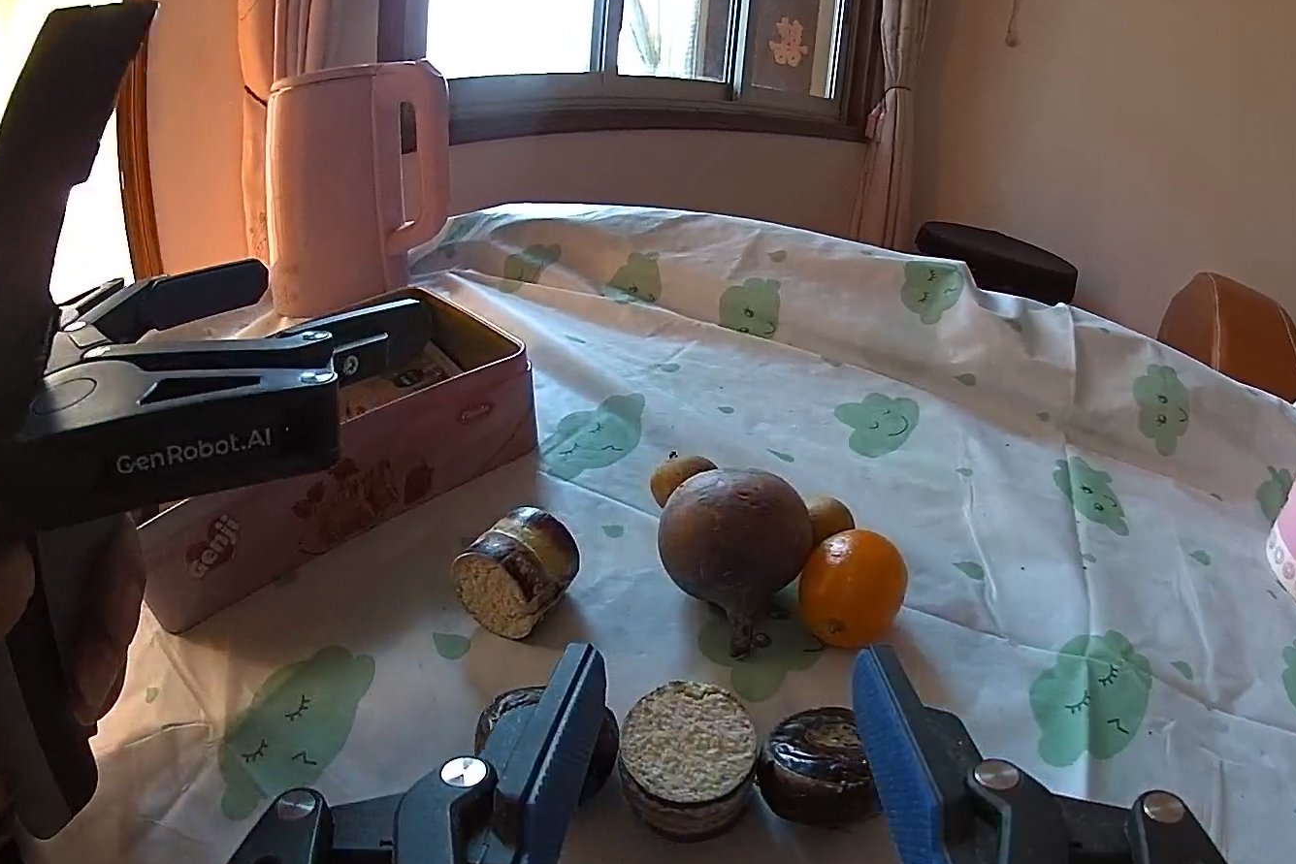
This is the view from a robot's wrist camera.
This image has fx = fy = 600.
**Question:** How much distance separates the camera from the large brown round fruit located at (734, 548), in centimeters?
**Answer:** ~17.3 cm

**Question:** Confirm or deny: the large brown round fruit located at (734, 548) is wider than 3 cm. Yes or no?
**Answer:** Yes

